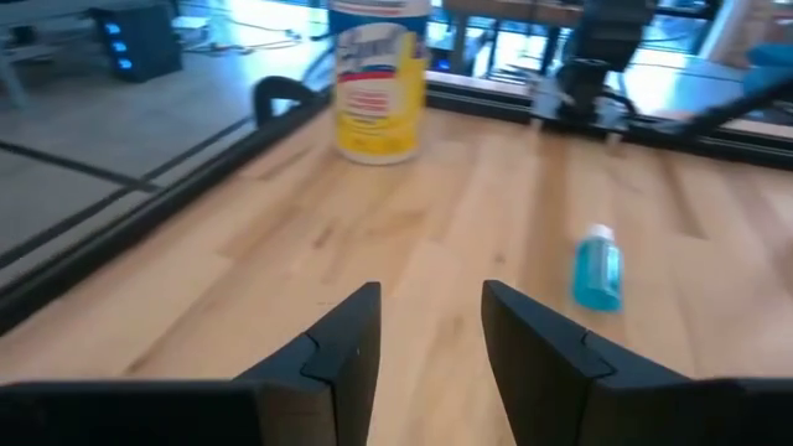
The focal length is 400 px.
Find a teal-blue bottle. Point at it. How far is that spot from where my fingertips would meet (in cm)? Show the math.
Where the fingertips would meet: pixel (436, 296), depth ≈ 11.0 cm
Teal-blue bottle: pixel (599, 258), depth ≈ 33.0 cm
Ahead = object depth - fingertip depth = 33.0 - 11.0 = 22.0 cm
Right of the fingertips ≈ 15.5 cm
Down from the fingertips ≈ 0.7 cm
Distance = sqrt(ahead^2 + right^2 + down^2) = sqrt(22.0^2 + 15.5^2 + 0.7^2) = 26.9 cm
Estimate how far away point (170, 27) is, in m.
3.255
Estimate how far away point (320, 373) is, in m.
0.059
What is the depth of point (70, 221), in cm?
178.3
